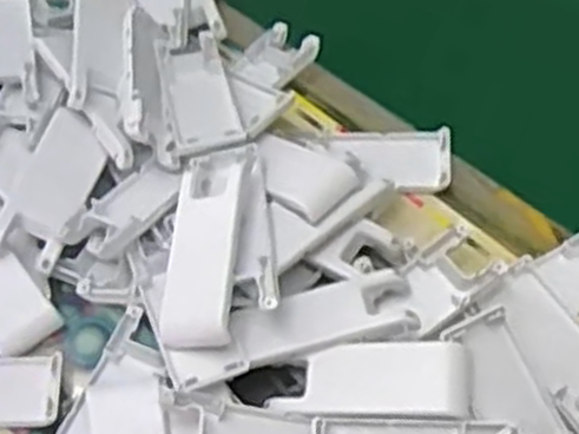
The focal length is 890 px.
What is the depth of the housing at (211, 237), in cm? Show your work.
Endpoints: (216, 152), (190, 350)
True size ≈ 10.5 cm
Size in pixels = √((216 − 190)² + (350 − 152)²) = 200 px
Depth = focal length × true size / size in pixels = 890 × 10.5 / 200 = 46.7 cm
